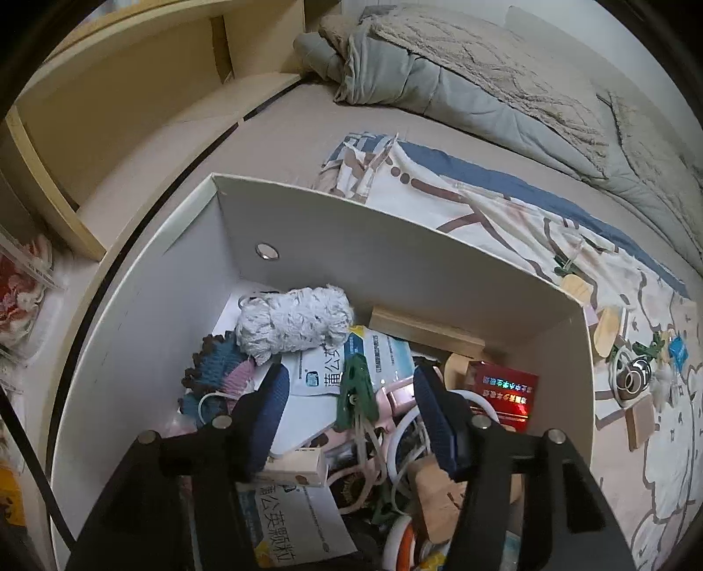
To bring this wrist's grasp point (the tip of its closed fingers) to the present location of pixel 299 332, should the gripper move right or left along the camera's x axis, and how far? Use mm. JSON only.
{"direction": "left", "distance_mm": 31}

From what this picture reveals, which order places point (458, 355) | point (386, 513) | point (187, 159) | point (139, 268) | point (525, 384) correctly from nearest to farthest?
point (139, 268)
point (386, 513)
point (525, 384)
point (458, 355)
point (187, 159)

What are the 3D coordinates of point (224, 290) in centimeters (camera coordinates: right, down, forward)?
(-10.1, -0.9, 20.3)

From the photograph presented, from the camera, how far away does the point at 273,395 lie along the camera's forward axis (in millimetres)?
95

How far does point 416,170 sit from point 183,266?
277 mm

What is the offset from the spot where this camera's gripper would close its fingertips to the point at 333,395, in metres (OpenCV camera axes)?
(-0.010, 0.028, 0.042)

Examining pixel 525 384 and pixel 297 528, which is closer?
pixel 297 528

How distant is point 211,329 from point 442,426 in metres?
0.183

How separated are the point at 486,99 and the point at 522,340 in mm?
540

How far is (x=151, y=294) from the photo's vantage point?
117 mm

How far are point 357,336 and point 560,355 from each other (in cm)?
15.5

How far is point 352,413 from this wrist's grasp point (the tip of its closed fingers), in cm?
5.2

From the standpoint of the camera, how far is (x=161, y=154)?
0.334m

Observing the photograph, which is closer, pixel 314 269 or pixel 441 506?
pixel 441 506

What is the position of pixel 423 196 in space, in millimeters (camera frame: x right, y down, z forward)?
(89, -126, 296)

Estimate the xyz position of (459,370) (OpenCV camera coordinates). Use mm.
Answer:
(87, 55, 197)

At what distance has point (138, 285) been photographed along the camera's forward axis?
10.5 cm

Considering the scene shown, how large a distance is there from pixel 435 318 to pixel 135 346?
0.658 feet

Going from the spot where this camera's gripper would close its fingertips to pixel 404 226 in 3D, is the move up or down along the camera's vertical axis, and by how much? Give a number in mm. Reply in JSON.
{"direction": "up", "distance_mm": 75}

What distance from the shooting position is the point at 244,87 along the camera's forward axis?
491 mm

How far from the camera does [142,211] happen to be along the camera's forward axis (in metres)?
0.269

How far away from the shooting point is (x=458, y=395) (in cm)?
8.9

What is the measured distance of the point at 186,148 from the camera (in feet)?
1.099

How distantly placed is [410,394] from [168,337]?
15.6cm

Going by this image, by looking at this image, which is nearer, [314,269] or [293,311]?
[293,311]

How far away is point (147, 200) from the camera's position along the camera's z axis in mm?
273

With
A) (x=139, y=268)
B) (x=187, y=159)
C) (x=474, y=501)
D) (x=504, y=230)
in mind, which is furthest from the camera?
(x=187, y=159)
